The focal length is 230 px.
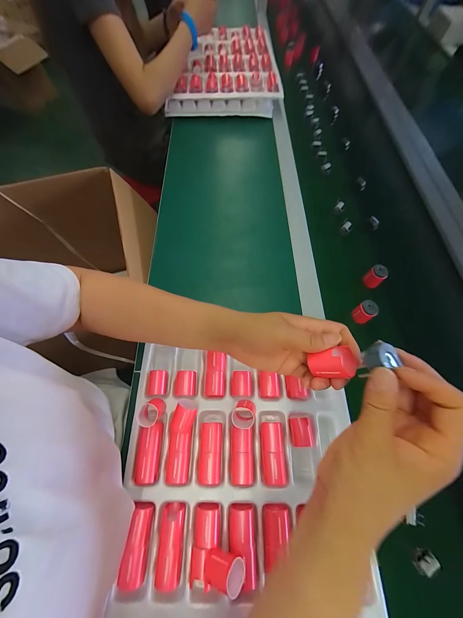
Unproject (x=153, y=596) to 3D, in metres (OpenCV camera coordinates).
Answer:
(-0.091, 0.334, 0.268)

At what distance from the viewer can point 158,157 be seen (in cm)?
85.3

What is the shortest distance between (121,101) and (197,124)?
25.7 centimetres

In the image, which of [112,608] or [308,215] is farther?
[308,215]

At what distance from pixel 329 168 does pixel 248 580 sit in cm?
77.8

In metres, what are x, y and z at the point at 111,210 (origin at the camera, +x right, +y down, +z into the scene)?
(-0.283, -0.232, 0.542)

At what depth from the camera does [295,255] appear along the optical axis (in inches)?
37.54

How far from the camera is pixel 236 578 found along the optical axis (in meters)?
0.250

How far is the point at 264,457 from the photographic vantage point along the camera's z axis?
0.316 meters

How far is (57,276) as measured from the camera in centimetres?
27.5

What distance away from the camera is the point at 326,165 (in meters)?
0.587

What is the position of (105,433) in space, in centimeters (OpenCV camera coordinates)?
(-14.6, 14.4, 26.6)

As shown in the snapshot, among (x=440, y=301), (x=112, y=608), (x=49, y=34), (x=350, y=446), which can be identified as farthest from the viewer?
(x=49, y=34)

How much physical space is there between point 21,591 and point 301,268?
1002 millimetres

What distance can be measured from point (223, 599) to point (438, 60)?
65.95 inches

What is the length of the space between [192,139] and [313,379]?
74.9cm

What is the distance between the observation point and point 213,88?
2.110 feet

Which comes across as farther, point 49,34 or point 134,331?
point 49,34

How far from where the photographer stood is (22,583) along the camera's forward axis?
141 mm

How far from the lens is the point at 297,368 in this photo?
26.7 cm

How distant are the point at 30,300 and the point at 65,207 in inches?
17.41

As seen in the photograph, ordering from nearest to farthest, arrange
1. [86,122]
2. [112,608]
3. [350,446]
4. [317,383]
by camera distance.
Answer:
1. [350,446]
2. [317,383]
3. [112,608]
4. [86,122]
